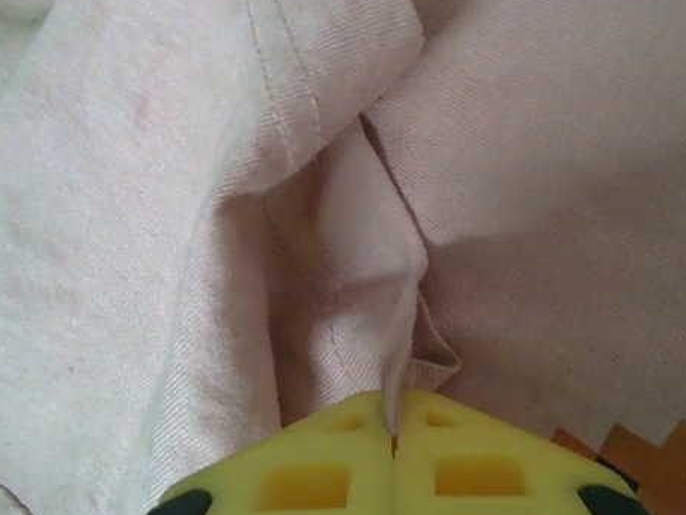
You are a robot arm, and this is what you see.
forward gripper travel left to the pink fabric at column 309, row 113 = 2.3 cm
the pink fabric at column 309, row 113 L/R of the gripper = left
